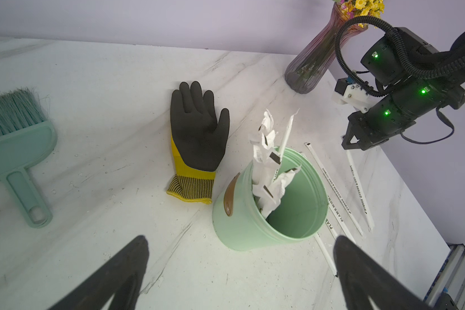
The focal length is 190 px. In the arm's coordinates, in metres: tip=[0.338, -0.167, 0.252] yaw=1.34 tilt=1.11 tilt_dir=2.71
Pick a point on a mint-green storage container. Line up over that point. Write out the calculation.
Mint-green storage container: pixel (245, 232)
Where the gripper would land: (183, 266)
Error right in the picture ≈ 0.054 m
Error up in the picture ≈ 0.030 m
Picture right, in the arm's axes = (cos(yaw), sin(yaw)) = (cos(1.34), sin(1.34)) = (0.229, 0.973)
Picture up, in the arm's axes = (-sin(yaw), cos(yaw)) = (-0.973, 0.229)
Move = error right × picture right + error up × picture up = 0.054 × (0.229, 0.973) + 0.030 × (-0.973, 0.229) = (-0.017, 0.059) m
Goal = tip + move = (0.338, -0.167) + (-0.017, 0.059) = (0.321, -0.108) m
Distance to move = √((-0.017)² + 0.059²) = 0.061 m
Lined up already (within 0.02 m)? 0.061 ≥ 0.02, so no
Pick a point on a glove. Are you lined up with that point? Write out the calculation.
Glove: pixel (200, 134)
Where the gripper would land: (183, 266)
Error right in the picture ≈ -0.007 m, after correcting for the viewing angle (in raw pixels, the point is right of the landing spot)
Error up in the picture ≈ 0.203 m
Picture right, in the arm's axes = (cos(yaw), sin(yaw)) = (cos(1.34), sin(1.34)) = (0.229, 0.973)
Picture up, in the arm's axes = (-sin(yaw), cos(yaw)) = (-0.973, 0.229)
Move = error right × picture right + error up × picture up = -0.007 × (0.229, 0.973) + 0.203 × (-0.973, 0.229) = (-0.199, 0.040) m
Goal = tip + move = (0.338, -0.167) + (-0.199, 0.040) = (0.139, -0.127) m
Distance to move = √((-0.199)² + 0.040²) = 0.203 m
Lined up (within 0.02 m)? 0.203 ≥ 0.02, so no
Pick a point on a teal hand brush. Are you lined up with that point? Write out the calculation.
Teal hand brush: pixel (32, 138)
Where the gripper would land: (183, 266)
Error right in the picture ≈ -0.236 m
Error up in the picture ≈ 0.140 m
Picture right, in the arm's axes = (cos(yaw), sin(yaw)) = (cos(1.34), sin(1.34)) = (0.229, 0.973)
Picture up, in the arm's axes = (-sin(yaw), cos(yaw)) = (-0.973, 0.229)
Move = error right × picture right + error up × picture up = -0.236 × (0.229, 0.973) + 0.140 × (-0.973, 0.229) = (-0.190, -0.198) m
Goal = tip + move = (0.338, -0.167) + (-0.190, -0.198) = (0.148, -0.365) m
Distance to move = √((-0.190)² + (-0.198)²) = 0.274 m
Lined up (within 0.02 m)? 0.274 ≥ 0.02, so no
